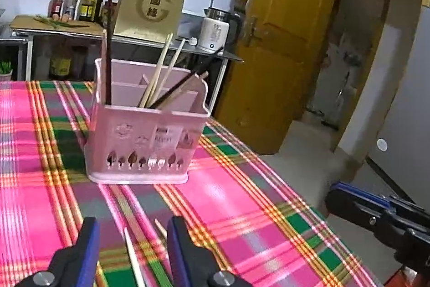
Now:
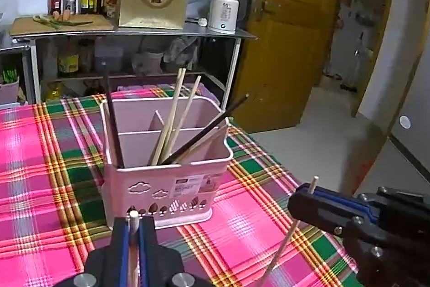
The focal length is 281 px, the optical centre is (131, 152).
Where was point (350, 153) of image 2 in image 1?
[326, 184]
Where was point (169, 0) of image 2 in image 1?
[163, 15]
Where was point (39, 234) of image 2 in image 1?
[20, 174]
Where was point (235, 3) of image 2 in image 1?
[225, 26]
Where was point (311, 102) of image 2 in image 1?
[291, 134]
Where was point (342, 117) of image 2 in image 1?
[321, 151]
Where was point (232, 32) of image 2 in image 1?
[220, 52]
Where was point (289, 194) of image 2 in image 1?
[264, 176]
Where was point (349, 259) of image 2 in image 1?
[324, 236]
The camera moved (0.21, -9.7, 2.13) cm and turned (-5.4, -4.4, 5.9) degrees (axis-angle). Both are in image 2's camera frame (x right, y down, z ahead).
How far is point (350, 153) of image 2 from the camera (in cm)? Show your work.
Same point in image 1: (326, 184)
Lens distortion: too large to triangulate
Depth ~ 178.1 cm
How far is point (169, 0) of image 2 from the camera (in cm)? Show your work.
Same point in image 1: (163, 15)
Lens distortion: too large to triangulate
Depth ~ 108.0 cm
